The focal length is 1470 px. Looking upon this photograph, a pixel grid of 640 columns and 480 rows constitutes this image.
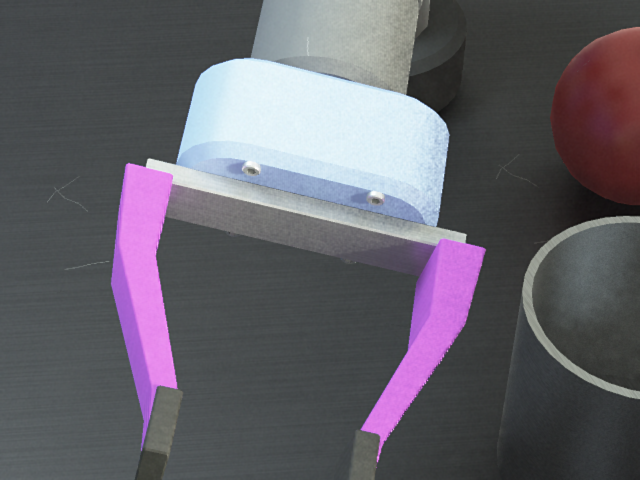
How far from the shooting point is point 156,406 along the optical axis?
0.35 metres

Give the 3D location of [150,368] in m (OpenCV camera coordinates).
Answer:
(-0.042, 0.032, 0.361)

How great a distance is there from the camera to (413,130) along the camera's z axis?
1.305 feet

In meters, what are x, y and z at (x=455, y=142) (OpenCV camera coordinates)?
(0.059, -0.043, 0.643)

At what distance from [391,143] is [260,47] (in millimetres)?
52

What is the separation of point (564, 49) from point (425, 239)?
1.053 ft

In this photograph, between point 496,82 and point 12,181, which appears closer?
point 12,181

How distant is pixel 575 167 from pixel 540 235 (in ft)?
0.10

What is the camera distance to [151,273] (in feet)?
1.22

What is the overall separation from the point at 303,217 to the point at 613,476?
14.4 cm

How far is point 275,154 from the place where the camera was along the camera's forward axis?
386mm

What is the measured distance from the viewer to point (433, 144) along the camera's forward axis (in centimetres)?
40.1

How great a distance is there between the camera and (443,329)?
14.99 inches

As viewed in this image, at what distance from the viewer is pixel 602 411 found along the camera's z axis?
0.45 meters

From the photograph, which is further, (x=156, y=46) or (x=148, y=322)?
(x=156, y=46)

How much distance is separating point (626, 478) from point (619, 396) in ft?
0.13

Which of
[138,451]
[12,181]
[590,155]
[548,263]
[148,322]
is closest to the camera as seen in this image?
[148,322]

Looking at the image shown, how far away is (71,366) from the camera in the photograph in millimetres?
550

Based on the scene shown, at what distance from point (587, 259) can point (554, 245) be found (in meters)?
0.02

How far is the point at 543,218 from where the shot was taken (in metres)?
0.61

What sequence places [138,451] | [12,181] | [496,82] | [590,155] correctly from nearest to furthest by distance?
1. [138,451]
2. [590,155]
3. [12,181]
4. [496,82]

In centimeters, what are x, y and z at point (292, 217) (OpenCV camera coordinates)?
(-0.7, -0.6, 39.5)

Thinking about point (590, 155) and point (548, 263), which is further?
point (590, 155)
